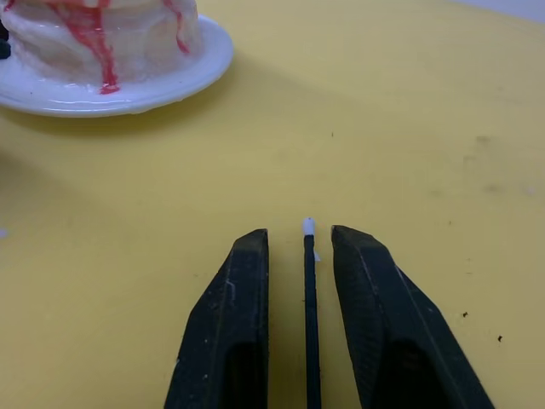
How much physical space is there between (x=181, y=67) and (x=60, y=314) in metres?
0.113

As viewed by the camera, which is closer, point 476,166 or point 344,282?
point 344,282

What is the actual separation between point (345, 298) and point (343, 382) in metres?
0.019

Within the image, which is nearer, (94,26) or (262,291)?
(262,291)

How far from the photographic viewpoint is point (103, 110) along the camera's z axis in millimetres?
129

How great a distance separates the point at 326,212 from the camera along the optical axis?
11.4 cm

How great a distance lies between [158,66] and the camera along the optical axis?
0.469 feet

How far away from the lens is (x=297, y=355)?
8.2 centimetres

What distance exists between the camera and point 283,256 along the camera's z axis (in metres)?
0.101

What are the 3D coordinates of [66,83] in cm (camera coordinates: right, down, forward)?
(-8.5, -5.0, 13.4)

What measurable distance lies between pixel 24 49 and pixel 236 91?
89 mm

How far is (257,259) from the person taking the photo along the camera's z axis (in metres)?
0.082

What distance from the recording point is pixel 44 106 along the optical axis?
0.415ft

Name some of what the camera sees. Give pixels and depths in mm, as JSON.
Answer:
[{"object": "match", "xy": [308, 316], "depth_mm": 90}]

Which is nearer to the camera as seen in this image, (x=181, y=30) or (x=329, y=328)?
(x=329, y=328)

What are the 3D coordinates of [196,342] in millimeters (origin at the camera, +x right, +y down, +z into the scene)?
(-14, 25, 62)

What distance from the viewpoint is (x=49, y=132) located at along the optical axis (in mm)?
137
